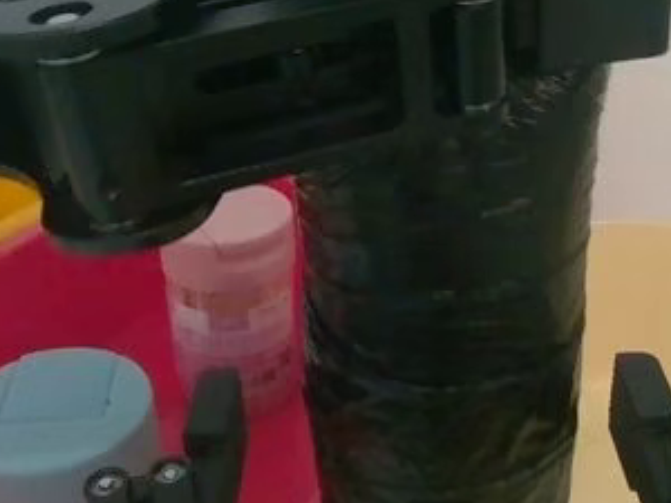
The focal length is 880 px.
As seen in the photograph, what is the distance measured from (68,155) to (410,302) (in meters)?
0.052

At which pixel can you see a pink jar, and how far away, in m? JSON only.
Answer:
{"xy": [240, 293], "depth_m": 0.317}

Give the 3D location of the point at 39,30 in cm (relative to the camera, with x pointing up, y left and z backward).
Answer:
(2.4, 3.1, -9.5)

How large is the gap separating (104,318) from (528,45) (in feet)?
0.968

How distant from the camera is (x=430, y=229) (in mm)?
122

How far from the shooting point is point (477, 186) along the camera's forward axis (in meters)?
0.123

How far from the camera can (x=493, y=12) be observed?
0.108 m

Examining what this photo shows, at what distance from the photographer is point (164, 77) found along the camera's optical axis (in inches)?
4.00

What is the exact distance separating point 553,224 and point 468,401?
3.1cm

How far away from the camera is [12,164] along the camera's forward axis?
0.411 ft

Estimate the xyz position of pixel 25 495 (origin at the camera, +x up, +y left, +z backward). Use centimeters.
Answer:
(-5.7, 7.3, -21.6)

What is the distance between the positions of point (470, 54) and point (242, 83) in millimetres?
29

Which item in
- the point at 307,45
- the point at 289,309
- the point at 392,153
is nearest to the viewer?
the point at 307,45

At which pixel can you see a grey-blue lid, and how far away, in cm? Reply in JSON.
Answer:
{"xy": [54, 437], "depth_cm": 22.2}

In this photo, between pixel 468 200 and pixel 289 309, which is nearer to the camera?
pixel 468 200

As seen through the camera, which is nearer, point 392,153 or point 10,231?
point 392,153

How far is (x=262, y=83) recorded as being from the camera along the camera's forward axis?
109 mm

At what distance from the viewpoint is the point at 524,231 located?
0.400ft

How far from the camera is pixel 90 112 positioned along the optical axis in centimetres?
9.9

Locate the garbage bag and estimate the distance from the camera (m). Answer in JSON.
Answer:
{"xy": [450, 271], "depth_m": 0.124}
